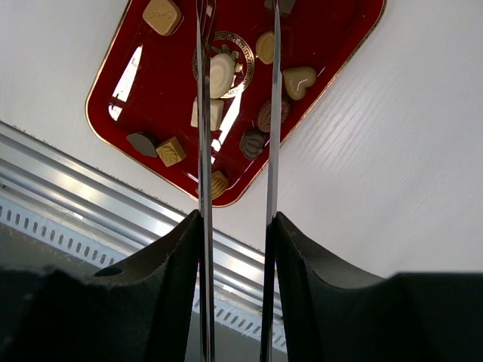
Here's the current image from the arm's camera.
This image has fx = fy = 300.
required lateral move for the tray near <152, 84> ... left
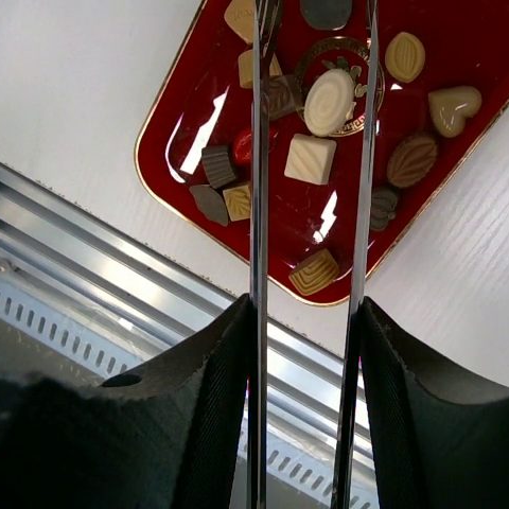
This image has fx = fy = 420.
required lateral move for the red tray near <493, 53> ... right
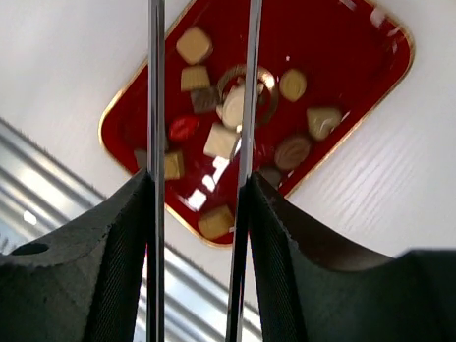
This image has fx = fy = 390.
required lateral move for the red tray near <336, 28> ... right
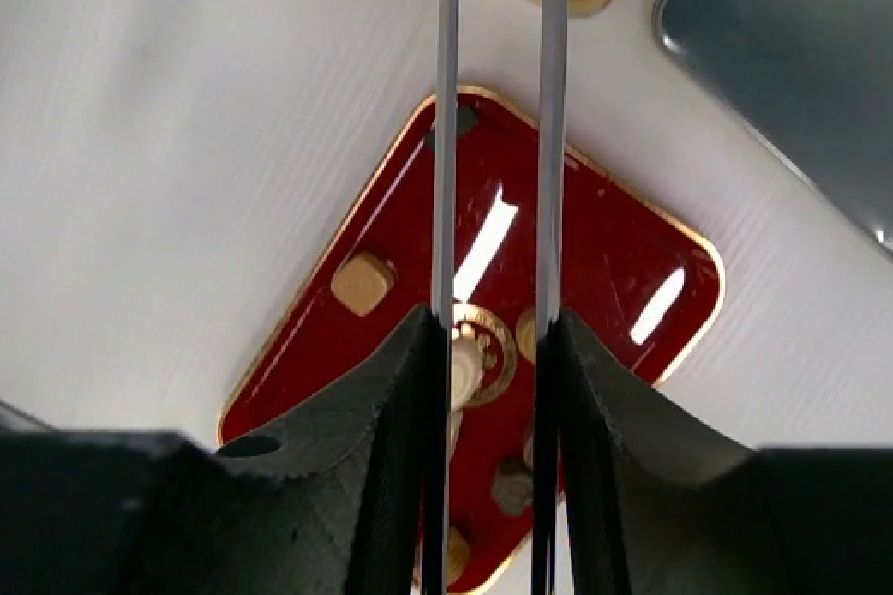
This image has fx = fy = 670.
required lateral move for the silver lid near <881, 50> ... right
